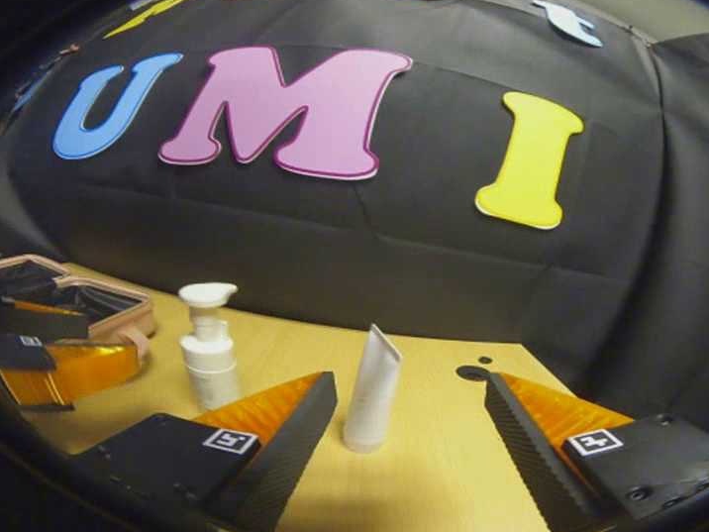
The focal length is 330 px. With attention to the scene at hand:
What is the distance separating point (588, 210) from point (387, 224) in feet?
1.220

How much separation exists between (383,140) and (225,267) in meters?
0.349

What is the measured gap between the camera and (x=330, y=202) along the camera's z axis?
456mm

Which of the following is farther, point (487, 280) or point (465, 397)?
point (487, 280)

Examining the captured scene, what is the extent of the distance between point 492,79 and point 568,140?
18.3 centimetres

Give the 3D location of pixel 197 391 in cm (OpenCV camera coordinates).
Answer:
(-14.8, 12.6, 23.9)

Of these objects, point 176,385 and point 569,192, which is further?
point 569,192

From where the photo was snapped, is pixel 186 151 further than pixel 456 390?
Yes

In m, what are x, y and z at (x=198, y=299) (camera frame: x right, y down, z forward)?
(-0.118, 0.028, 0.213)

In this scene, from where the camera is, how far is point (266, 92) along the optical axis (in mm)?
416

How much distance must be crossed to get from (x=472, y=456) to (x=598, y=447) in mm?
261

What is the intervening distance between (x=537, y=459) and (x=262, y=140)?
50.1cm

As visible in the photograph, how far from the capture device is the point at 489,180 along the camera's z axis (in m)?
0.438

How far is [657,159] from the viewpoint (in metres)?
0.413

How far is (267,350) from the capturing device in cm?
44.2

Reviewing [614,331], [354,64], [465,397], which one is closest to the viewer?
[465,397]

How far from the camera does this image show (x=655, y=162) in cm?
41.5

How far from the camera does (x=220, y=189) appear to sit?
45.2cm

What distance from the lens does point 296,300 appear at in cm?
53.5

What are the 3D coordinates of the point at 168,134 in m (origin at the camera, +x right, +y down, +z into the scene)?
(-0.334, -0.248, 0.427)

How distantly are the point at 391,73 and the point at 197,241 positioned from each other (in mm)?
440

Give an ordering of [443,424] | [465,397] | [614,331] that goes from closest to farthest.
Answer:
[443,424], [465,397], [614,331]

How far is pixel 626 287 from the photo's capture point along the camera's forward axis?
1.574ft
